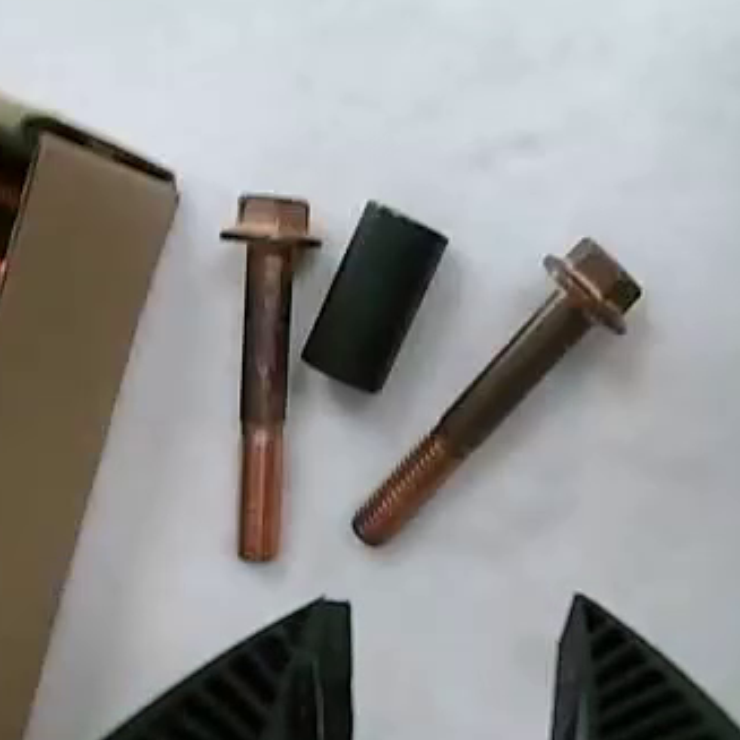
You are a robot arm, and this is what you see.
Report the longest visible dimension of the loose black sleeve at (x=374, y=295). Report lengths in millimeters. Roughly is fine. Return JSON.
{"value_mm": 36}

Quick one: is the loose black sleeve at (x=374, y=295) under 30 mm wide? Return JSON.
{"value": true}

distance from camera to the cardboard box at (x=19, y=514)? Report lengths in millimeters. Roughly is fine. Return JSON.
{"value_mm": 218}

